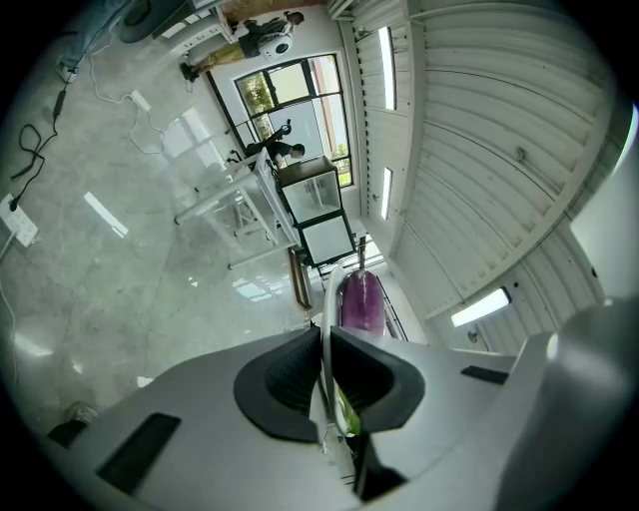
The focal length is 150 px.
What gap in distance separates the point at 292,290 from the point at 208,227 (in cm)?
228.7

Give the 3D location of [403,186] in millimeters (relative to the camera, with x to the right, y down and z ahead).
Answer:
(1500, -1244, 2393)

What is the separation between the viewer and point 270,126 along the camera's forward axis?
2.438 meters

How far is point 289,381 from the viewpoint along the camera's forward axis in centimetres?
6.9

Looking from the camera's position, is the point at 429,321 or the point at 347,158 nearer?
the point at 429,321

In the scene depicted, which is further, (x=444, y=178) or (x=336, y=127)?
(x=336, y=127)

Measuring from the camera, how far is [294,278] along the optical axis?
3.578 meters

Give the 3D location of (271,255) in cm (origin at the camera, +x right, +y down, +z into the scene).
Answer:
(-93.9, 2.5, 276.0)

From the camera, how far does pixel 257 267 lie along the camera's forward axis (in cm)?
204.3

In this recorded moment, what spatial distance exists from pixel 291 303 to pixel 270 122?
371.9cm

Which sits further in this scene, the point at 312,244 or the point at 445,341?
the point at 445,341

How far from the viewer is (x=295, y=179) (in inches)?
41.52

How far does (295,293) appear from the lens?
3367 mm

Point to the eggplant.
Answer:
(360, 299)

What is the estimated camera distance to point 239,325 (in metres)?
1.240

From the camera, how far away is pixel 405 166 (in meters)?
2.112

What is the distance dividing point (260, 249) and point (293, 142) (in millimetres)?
2513

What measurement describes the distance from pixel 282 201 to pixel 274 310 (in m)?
1.600
